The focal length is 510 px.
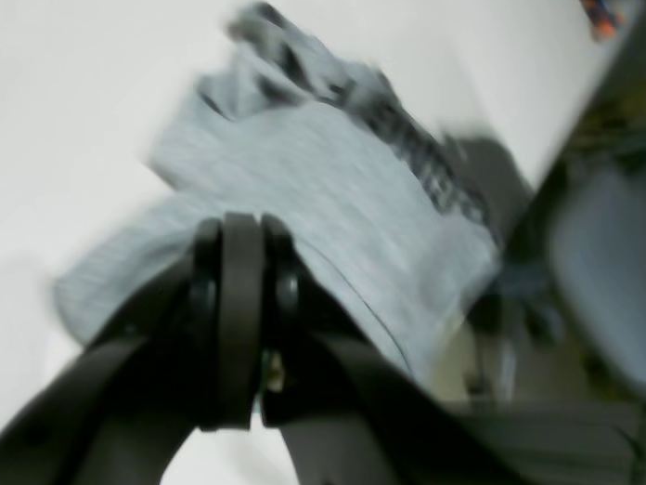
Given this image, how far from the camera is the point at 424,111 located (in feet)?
1.377

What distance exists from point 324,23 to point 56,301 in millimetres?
269

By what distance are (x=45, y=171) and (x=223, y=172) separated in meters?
0.100

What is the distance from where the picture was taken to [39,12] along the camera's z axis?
25.0 cm

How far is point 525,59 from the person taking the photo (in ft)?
1.719

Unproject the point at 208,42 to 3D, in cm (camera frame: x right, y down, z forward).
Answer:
(-7.1, -12.3, 31.1)

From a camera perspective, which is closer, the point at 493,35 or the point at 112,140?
the point at 112,140

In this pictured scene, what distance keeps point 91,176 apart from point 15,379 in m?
0.107

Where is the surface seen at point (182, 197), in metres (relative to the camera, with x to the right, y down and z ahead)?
(-0.079, -0.025, 0.277)

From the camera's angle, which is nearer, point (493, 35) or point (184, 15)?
point (184, 15)

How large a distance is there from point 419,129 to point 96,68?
236 millimetres

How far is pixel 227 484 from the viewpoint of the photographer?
0.815 feet

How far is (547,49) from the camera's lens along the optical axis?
1.798 feet

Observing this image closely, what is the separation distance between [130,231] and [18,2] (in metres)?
0.131

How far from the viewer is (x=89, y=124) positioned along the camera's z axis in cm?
25.4

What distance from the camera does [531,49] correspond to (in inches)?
20.93

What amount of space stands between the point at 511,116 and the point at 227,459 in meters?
0.389

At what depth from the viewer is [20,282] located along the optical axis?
0.216 m

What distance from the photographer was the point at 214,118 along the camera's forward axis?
0.303 metres

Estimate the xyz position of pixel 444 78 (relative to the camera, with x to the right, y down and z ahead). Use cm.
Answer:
(9.5, -13.2, 44.4)

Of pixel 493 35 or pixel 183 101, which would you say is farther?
pixel 493 35
